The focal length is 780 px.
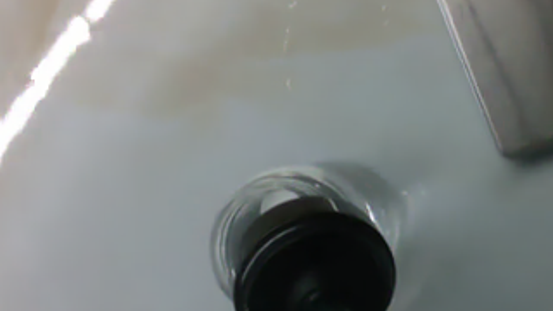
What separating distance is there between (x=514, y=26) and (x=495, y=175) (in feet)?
0.243

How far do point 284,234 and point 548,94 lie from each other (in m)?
0.155

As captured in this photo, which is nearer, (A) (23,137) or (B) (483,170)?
(B) (483,170)

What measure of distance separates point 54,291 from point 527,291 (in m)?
0.271

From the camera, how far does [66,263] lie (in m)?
0.468

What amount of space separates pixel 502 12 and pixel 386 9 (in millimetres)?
62

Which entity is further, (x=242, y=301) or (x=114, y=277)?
(x=114, y=277)

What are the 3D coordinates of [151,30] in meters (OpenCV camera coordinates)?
(-0.069, -0.070, 0.445)

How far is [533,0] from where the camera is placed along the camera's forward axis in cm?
36.1

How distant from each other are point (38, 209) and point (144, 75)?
0.103 m

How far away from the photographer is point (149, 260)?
1.476 feet

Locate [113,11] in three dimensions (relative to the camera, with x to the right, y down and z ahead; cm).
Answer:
(-9.1, -8.1, 45.3)

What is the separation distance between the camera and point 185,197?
441 millimetres

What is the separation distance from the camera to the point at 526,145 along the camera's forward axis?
1.193 ft

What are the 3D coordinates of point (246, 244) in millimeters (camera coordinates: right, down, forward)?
(-11, 34, 300)

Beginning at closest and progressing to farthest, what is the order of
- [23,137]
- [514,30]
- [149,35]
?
[514,30]
[149,35]
[23,137]

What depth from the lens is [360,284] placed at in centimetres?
29.7

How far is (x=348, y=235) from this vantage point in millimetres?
294

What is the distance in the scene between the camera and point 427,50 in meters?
0.393

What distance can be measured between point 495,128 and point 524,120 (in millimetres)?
14

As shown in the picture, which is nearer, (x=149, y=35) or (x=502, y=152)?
(x=502, y=152)

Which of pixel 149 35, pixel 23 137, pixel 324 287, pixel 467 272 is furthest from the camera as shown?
pixel 23 137

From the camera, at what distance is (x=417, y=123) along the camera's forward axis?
0.396 meters
